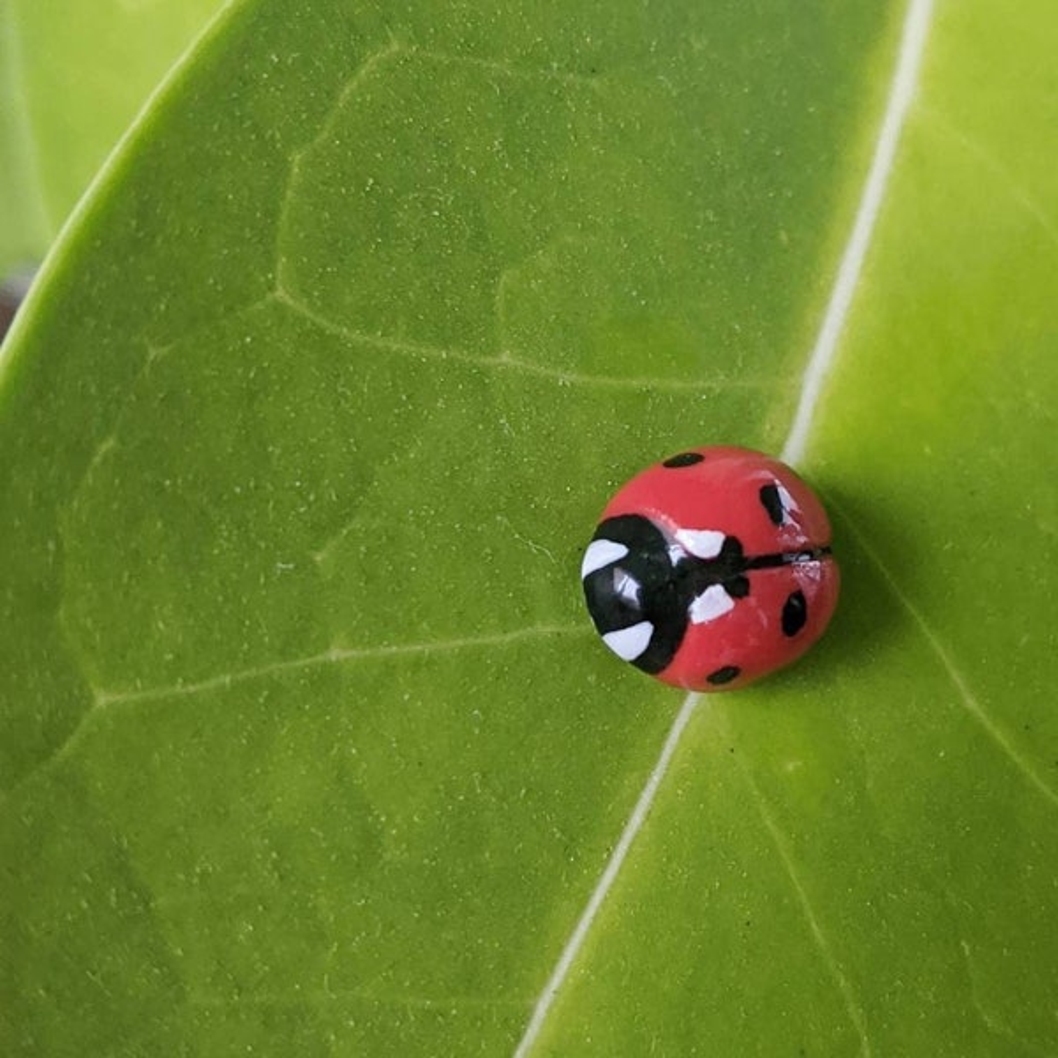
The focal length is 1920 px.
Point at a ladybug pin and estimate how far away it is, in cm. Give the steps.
Position in the image: (711, 568)
Opposite edges: (589, 612), (829, 528)
Size in pixels = √((829 - 589)² + (612 - 528)²) = 254 px
Physical size ≈ 1.4 cm
Depth = focal length · physical size / size in pixels = 1920 · 1.4 / 254 = 10.6 cm
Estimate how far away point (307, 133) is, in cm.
9.6
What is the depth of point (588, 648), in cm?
10.4
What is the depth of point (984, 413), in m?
0.104
